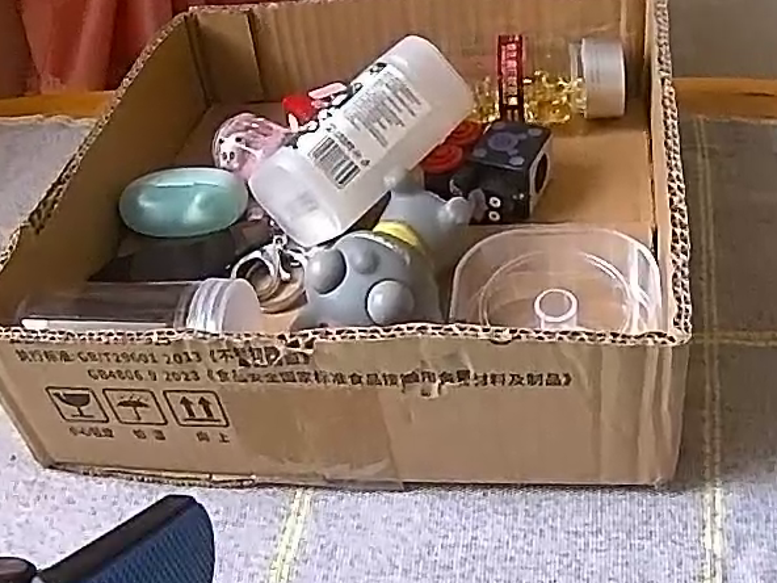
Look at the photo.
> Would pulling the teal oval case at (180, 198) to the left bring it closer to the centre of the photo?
no
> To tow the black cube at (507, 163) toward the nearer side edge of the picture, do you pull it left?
no
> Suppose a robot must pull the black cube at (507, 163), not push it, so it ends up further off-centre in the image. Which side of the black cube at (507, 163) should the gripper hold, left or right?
right
